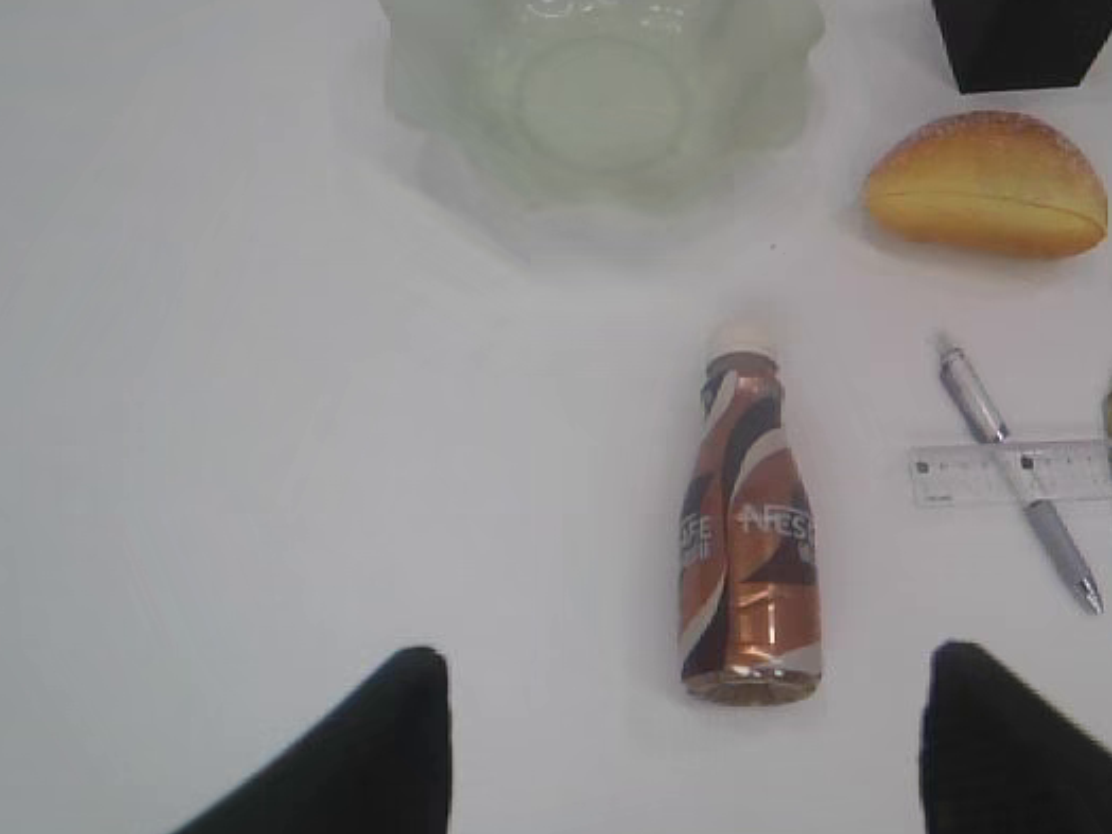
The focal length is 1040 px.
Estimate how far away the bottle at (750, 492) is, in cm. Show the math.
Actual span ≈ 15.4 cm
Edges: (750, 346), (750, 705)
Span in the image = 705 − 346 = 359 px
Distance = focal length × actual span ÷ span in the image = 1040 × 15.4 ÷ 359 = 44.6 cm
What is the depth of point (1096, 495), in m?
0.488
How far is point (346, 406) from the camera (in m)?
0.480
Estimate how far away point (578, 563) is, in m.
0.459
